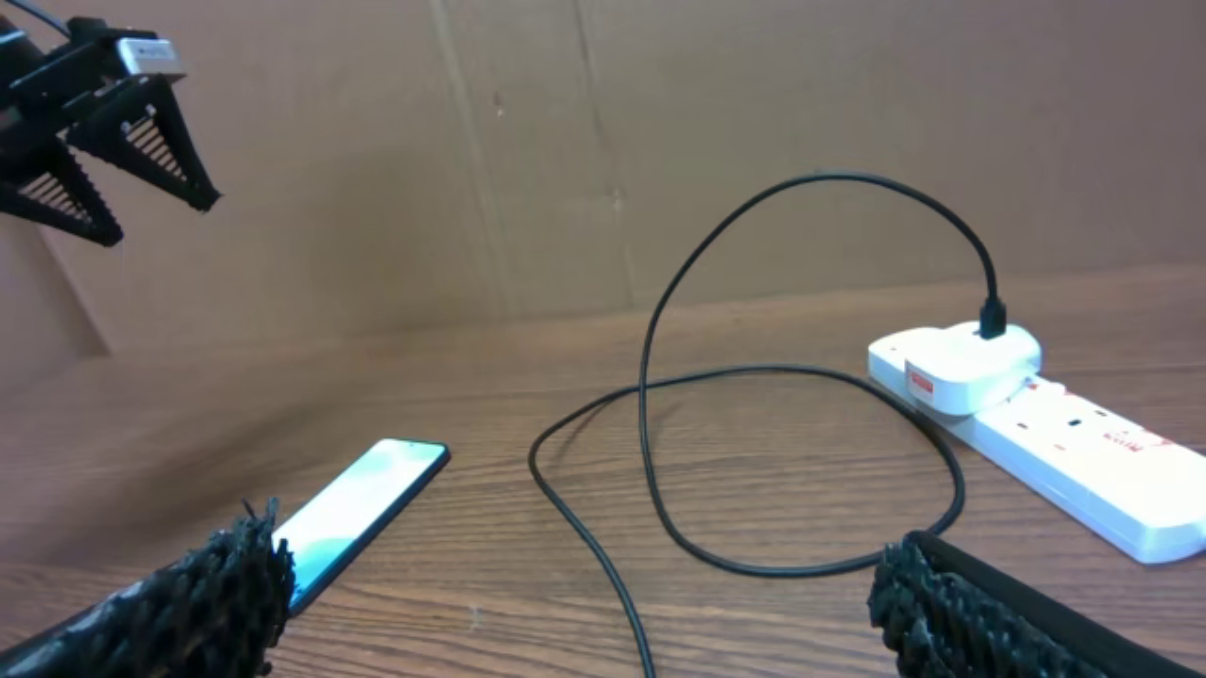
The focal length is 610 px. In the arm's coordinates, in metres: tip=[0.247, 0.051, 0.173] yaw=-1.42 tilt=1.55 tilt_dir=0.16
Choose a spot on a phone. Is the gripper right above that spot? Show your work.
Phone: pixel (342, 518)
Where the gripper would land: below the image
Offset right in the image: about -0.217 m
Offset up in the image: about 0.248 m
Image right, in the arm's axes = (cos(yaw), sin(yaw)) = (cos(-1.42), sin(-1.42)) = (0.150, -0.989)
Image up, in the arm's axes = (-sin(yaw), cos(yaw)) = (0.989, 0.150)
Move = offset right * image right + offset up * image up = -0.217 * (0.150, -0.989) + 0.248 * (0.989, 0.150) = (0.213, 0.252) m
Goal = tip + move = (0.247, 0.051) + (0.213, 0.252) = (0.460, 0.303) m
Length of the move = sqrt(0.213^2 + 0.252^2) = 0.330 m
Lined up (within 0.02 m)? 0.330 >= 0.02, so no
